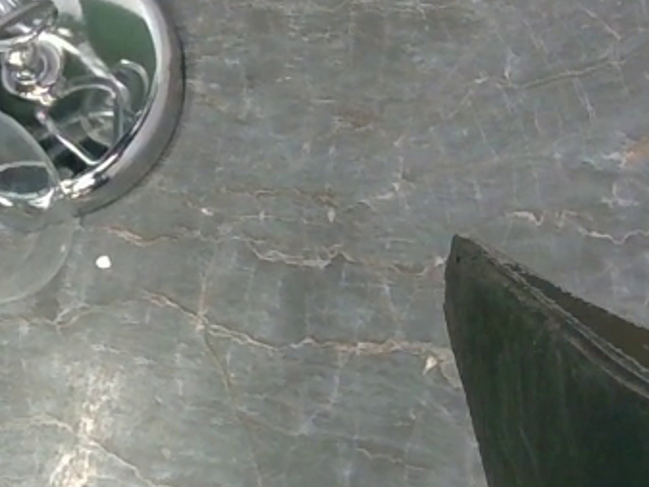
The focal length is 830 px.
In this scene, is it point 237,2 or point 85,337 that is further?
point 237,2

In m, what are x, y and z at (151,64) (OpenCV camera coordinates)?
(-0.087, -0.090, 0.405)

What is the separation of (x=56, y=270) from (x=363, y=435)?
162mm

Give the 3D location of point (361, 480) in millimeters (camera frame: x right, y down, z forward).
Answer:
(14, 99, 364)

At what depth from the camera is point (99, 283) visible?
0.39m

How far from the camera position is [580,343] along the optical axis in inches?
3.92

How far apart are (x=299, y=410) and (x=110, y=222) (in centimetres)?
12.7

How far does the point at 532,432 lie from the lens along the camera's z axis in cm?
11.5

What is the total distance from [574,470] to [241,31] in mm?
351

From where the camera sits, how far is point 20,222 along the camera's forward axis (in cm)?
38.3

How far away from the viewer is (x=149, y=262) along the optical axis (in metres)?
0.39

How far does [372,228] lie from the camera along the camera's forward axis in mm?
390

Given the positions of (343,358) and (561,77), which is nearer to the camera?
(343,358)

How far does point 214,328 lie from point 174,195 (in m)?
0.07

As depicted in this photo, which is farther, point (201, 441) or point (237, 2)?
point (237, 2)

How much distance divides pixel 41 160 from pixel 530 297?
0.32 metres

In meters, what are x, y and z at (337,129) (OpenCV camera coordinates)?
(0.005, -0.055, 0.402)

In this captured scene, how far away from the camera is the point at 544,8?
410 mm

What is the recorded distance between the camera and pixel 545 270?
38.0 centimetres

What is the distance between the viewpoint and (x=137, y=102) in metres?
0.40

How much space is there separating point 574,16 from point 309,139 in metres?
0.14
